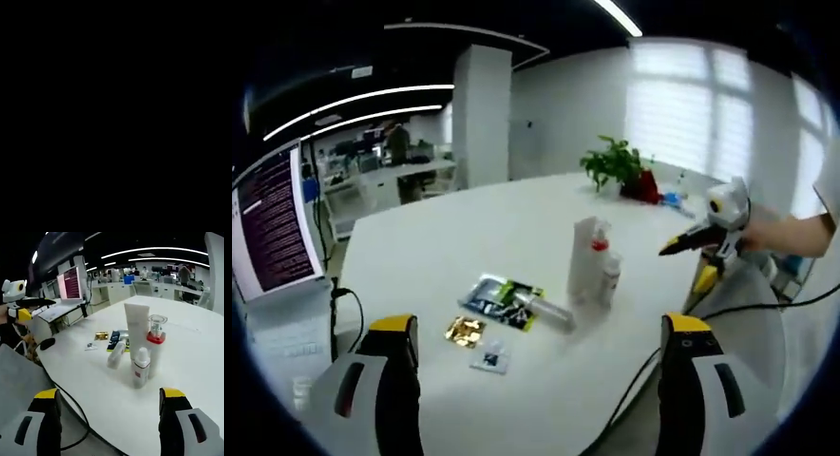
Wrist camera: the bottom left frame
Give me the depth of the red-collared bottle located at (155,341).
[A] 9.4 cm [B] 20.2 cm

B

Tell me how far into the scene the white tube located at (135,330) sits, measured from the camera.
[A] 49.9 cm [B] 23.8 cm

B

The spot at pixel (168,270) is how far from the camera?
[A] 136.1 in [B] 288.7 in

A

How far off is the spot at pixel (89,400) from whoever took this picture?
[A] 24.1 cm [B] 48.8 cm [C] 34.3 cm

A

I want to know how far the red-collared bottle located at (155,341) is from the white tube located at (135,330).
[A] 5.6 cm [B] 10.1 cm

A

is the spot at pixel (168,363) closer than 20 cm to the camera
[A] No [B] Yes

A

